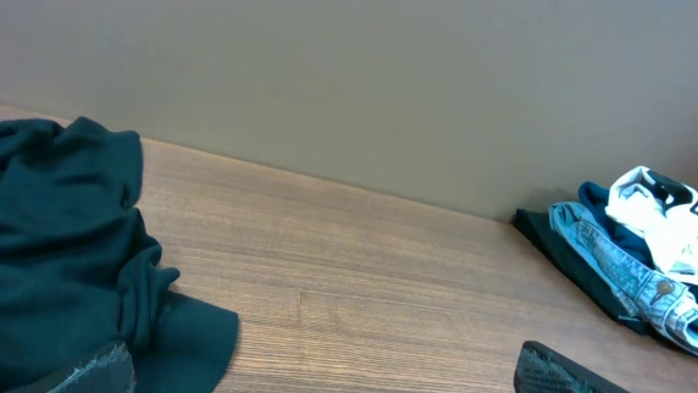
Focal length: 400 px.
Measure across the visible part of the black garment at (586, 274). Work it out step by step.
Actual size ~ 26.2 cm
Edge pixels: (519, 209), (646, 332)
Size in the image = sqrt((646 - 519)**2 + (332 - 209)**2) = 177 px
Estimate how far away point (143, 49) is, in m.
0.511
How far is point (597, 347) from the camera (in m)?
0.467
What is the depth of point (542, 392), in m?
0.084
